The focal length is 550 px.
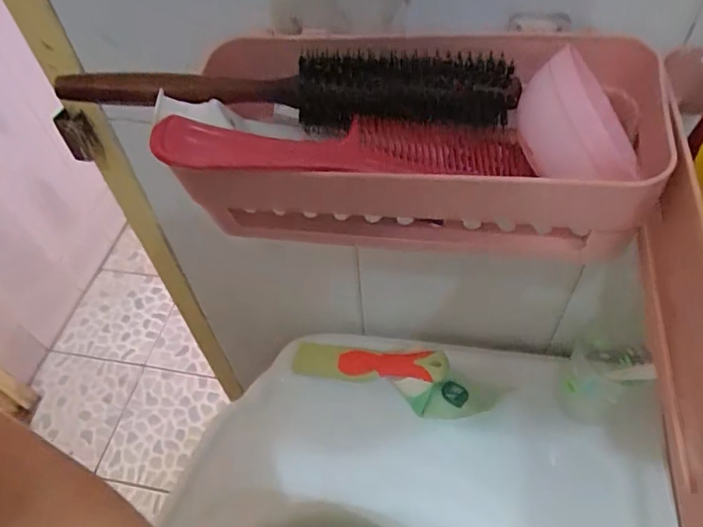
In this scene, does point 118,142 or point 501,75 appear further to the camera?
point 118,142

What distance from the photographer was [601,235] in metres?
0.277

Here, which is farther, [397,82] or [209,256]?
[209,256]

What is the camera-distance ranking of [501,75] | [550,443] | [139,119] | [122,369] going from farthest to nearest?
[122,369], [550,443], [139,119], [501,75]

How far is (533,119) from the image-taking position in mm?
318

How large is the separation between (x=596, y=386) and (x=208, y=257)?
38.5 centimetres

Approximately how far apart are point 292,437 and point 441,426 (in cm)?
14.2

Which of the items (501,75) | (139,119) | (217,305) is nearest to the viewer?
(501,75)

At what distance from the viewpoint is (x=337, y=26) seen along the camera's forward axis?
33.2 cm

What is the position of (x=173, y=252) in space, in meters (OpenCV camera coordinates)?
(-0.187, -0.012, 0.575)

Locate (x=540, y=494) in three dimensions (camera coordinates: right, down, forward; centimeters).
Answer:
(16.2, 19.9, 47.1)

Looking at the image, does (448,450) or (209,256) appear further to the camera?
(209,256)

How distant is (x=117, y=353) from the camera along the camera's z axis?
1520 mm

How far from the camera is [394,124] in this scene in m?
0.303

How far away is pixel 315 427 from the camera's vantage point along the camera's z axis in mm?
524

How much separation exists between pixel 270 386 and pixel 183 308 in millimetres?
195

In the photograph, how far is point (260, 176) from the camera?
28.3 cm

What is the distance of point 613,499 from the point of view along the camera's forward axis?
449 millimetres

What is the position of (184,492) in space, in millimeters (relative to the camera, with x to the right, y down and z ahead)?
(-155, 213, 510)

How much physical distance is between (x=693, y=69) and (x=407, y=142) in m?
0.168

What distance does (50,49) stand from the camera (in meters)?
0.412

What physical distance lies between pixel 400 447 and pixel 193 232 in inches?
11.20

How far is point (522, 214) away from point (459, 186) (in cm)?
3.6
